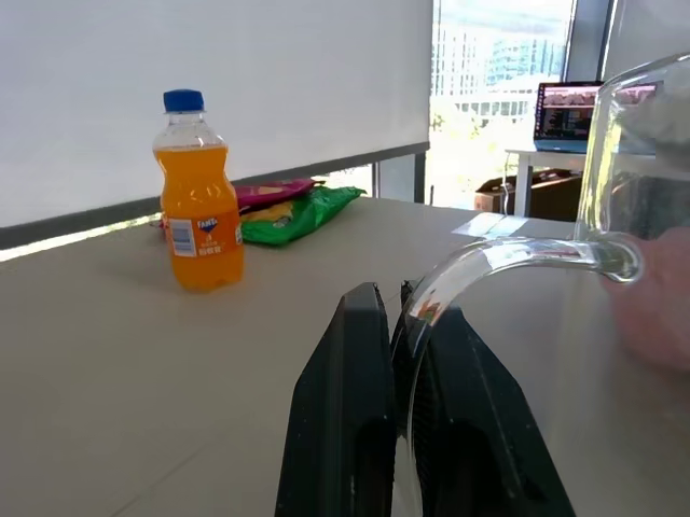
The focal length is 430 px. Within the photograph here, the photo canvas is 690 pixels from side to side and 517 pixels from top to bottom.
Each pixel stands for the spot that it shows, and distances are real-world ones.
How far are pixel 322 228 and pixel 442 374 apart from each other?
47.0cm

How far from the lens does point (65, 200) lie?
1.960 ft

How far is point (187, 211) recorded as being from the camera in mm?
337

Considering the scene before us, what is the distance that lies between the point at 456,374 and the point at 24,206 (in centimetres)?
67.5

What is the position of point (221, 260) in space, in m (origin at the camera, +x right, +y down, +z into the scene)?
(-0.105, -0.003, 0.358)

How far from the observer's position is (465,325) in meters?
0.074

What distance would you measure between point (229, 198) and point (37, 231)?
38.8cm

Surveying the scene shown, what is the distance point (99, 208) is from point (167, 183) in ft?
1.235

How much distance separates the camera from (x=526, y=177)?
1.201 metres

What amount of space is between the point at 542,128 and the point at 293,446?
1.362 m

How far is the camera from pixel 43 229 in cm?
57.6

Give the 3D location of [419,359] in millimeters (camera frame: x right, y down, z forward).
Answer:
(12, 16, 72)

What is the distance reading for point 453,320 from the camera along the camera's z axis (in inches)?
2.95

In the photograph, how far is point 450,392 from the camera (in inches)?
2.50

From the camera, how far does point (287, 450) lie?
6.1 cm

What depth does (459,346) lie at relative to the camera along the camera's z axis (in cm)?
7.0

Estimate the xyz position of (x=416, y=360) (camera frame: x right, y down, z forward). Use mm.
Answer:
(12, 17, 73)

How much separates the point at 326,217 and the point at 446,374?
18.85 inches
